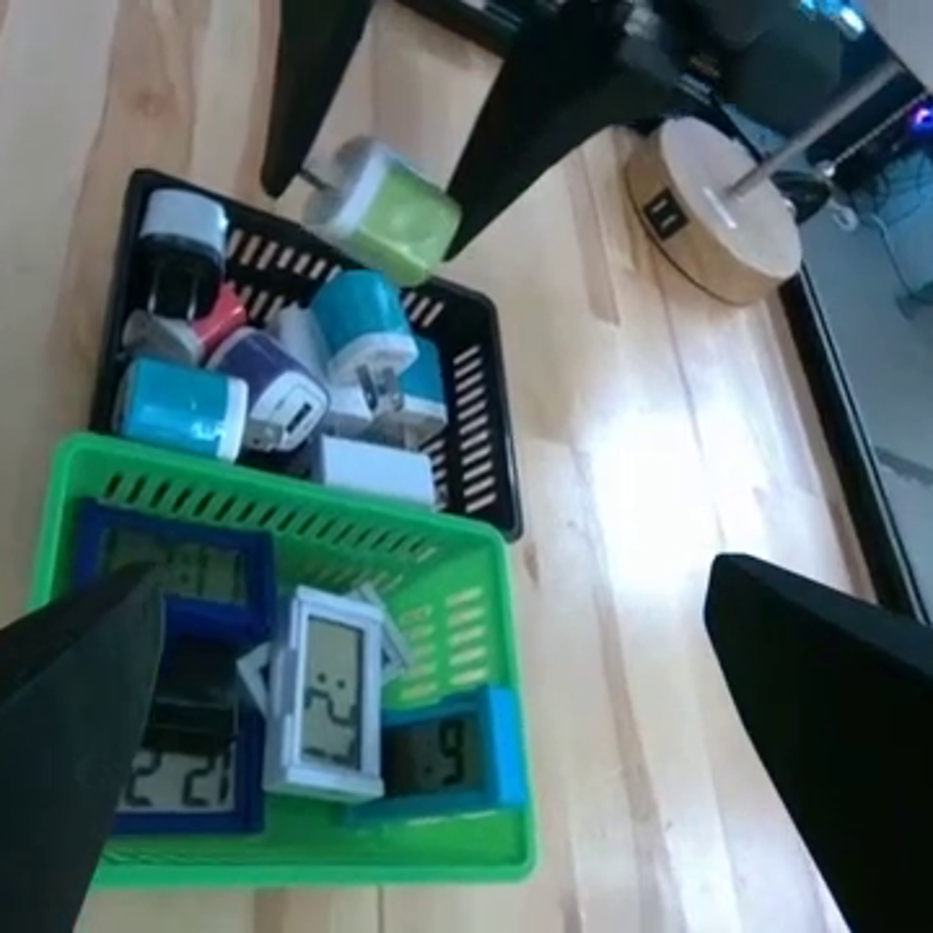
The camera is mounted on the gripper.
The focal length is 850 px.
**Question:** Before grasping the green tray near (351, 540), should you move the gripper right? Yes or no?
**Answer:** No

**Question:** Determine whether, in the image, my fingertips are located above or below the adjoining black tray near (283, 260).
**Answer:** Below

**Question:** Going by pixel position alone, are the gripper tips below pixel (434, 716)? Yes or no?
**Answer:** No

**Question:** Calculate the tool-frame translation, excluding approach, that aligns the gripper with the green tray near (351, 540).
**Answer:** 0.020 m to the left, 0.069 m down

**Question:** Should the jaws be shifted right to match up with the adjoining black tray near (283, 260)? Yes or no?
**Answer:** No

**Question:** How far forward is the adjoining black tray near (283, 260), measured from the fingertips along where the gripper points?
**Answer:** 0.239 m

